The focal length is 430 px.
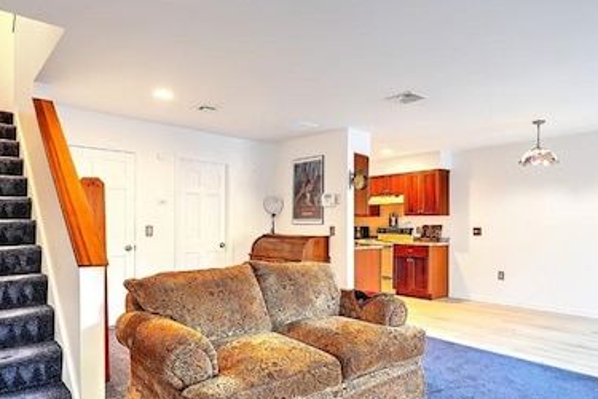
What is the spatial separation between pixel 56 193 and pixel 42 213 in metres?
0.50

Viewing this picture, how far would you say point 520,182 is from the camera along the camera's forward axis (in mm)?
6125

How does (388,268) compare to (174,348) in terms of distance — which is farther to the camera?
(388,268)

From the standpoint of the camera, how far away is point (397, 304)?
2.95m

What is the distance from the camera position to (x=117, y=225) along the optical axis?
4.78 metres

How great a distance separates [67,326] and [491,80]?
347 cm

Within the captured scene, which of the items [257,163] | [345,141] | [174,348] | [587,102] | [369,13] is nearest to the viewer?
[174,348]

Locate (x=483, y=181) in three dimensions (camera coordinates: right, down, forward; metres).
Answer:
(2.81, -0.26, 6.53)

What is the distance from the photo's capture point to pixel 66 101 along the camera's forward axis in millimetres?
4265

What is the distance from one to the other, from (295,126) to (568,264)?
3.98 metres

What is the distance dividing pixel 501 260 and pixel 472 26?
15.2 feet

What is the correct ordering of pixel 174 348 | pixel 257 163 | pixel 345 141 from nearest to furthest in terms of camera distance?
pixel 174 348 < pixel 345 141 < pixel 257 163

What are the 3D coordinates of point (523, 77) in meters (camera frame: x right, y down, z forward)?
(1.74, -0.93, 3.38)

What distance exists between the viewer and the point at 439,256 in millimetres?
6774

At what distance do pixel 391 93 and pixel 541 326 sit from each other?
327 cm

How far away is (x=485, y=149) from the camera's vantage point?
21.4 feet

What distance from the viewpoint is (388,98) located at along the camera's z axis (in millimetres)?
3951

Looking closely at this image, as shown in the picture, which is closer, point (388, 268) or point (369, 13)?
point (369, 13)

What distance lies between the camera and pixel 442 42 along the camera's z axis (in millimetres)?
2751

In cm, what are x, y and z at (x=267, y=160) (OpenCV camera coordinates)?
(-45, -54, 622)

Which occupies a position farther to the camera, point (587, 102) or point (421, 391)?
point (587, 102)

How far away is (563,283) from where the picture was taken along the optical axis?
561 centimetres

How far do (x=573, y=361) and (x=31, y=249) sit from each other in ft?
14.5
